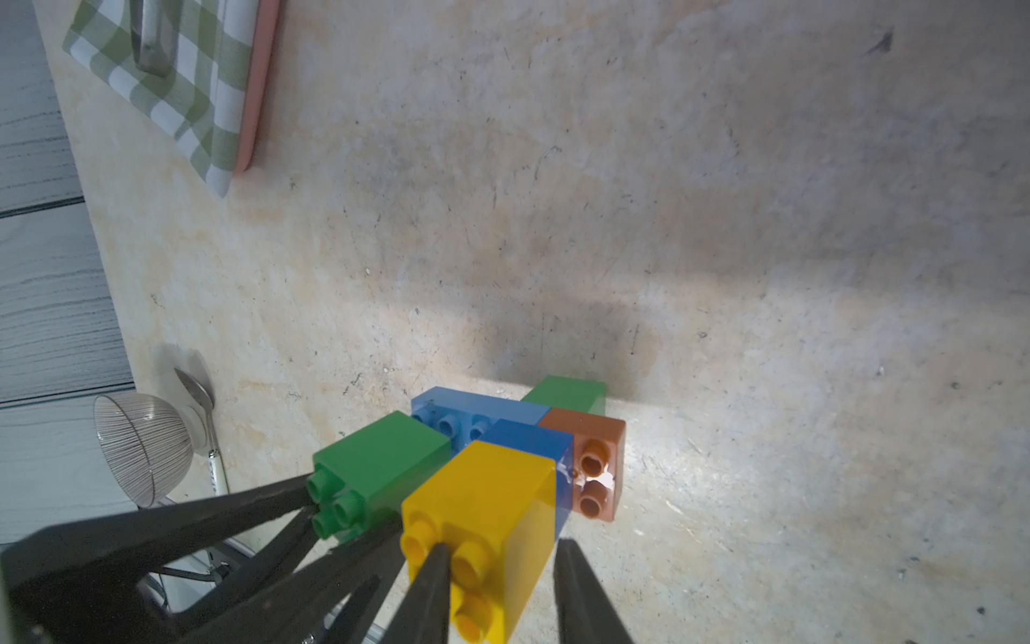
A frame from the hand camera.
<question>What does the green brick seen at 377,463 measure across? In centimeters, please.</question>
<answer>Roughly 3.0 cm.</answer>
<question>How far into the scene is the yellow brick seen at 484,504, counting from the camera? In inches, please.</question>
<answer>Roughly 3.6 in.</answer>
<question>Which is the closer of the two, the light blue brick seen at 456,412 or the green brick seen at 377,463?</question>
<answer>The green brick.</answer>
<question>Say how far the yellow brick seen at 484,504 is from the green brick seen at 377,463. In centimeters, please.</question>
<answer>Roughly 4.4 cm.</answer>
